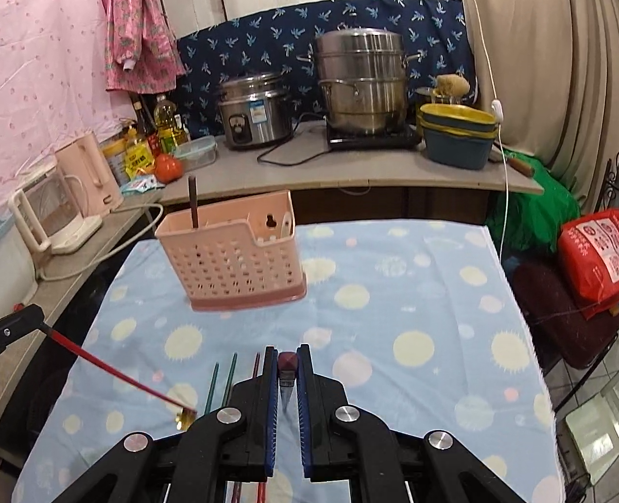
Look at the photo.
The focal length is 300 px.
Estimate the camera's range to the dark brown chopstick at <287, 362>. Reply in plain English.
The camera is 114 millimetres from the dark brown chopstick at <287, 362>.

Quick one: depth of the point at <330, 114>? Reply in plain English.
869 millimetres or so.

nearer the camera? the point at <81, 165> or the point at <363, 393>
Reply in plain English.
It looks like the point at <363, 393> is nearer.

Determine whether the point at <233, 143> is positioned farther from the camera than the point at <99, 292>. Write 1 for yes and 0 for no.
1

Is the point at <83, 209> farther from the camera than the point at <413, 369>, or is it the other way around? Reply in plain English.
The point at <83, 209> is more distant.

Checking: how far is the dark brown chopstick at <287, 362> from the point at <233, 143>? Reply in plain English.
About 993 millimetres, straight-line.

